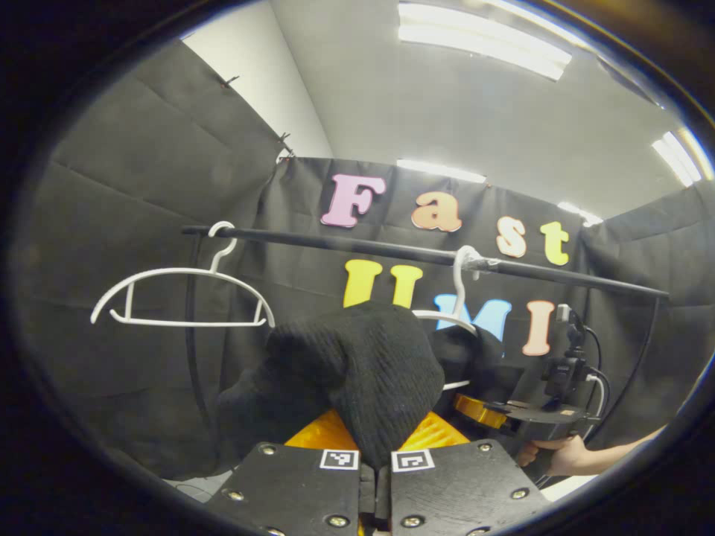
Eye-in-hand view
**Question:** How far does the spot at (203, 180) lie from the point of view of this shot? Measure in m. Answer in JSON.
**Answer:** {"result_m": 0.862}

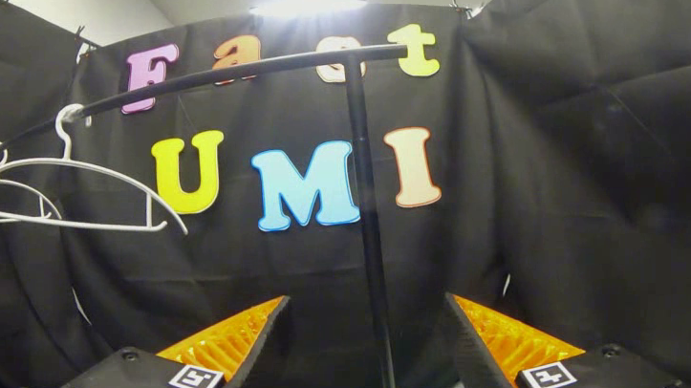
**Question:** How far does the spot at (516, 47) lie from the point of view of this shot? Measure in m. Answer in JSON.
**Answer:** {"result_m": 0.711}

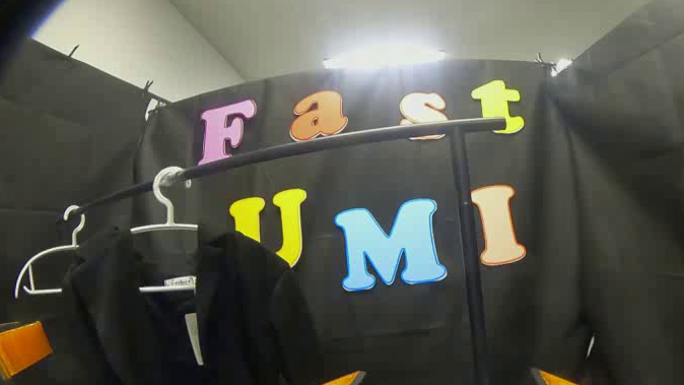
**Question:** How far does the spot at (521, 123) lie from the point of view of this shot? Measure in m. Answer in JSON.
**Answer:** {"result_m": 1.052}

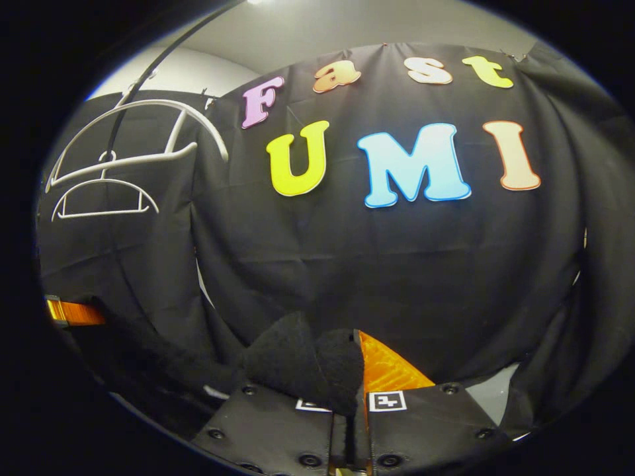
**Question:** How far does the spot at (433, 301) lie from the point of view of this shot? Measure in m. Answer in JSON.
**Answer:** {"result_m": 0.592}

